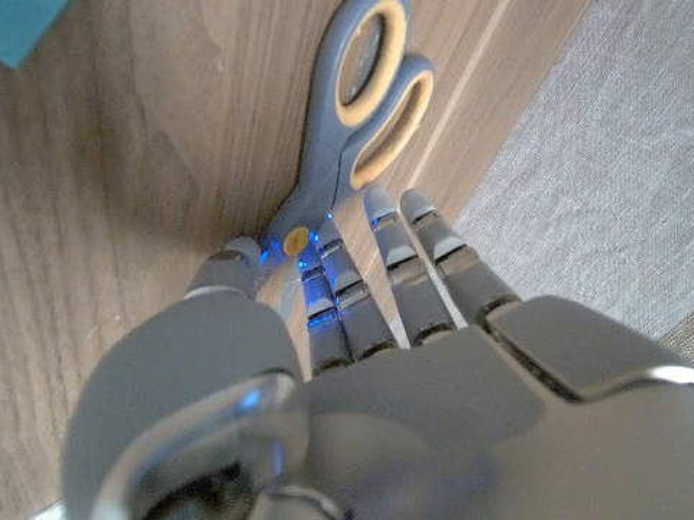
Q: Where along the depth axis is the surface at <156, 31>, counting from the camera in m? Reply in plain English.
A: Its depth is about 0.072 m.
Q: How far is the surface at <132, 150> from me, looking through this camera in m? Reply in plain English.
A: Estimated at 0.082 m.
Q: Tell me the distance from the viewpoint to the surface at <41, 129>. (Unit: m) Reply in plain English.
A: Estimated at 0.069 m.
Q: Guess how far the surface at <16, 221> is from the lens. (Unit: m) Reply in plain English.
A: About 0.075 m from the camera.
Q: When you look at this picture and think about how far things are from the camera, which would you say is nearer, the surface at <70, 244> or the surface at <665, 104>? Reply in plain English.
A: The surface at <70, 244> sits closer.
Q: what is distance of the surface at <71, 197> to the camera
(Unit: m) Reply in plain English.
A: 0.079 m, roughly.
Q: How far off is the surface at <16, 221> from the surface at <132, 150> in m? Reply in plain English.
A: It's about 0.030 m.
